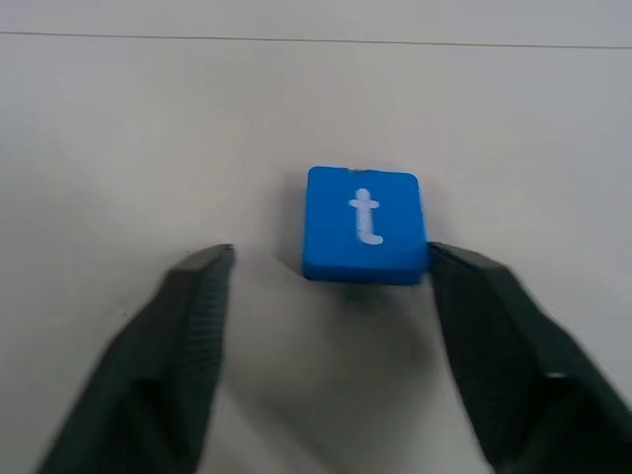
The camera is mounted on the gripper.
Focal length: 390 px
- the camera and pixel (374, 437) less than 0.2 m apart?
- yes
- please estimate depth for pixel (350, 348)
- 0.093 m
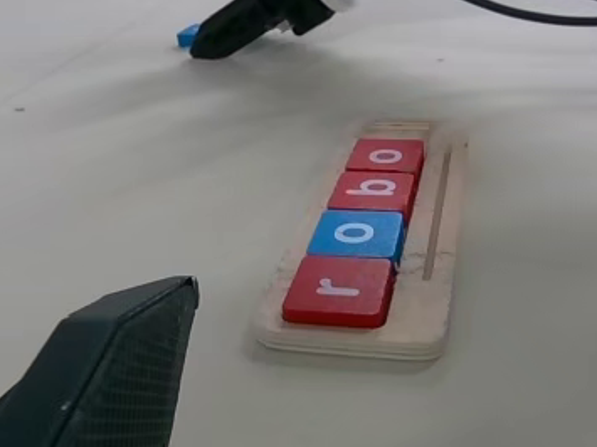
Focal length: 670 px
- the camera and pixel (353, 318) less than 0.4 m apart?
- yes
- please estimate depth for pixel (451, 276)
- 0.218 m
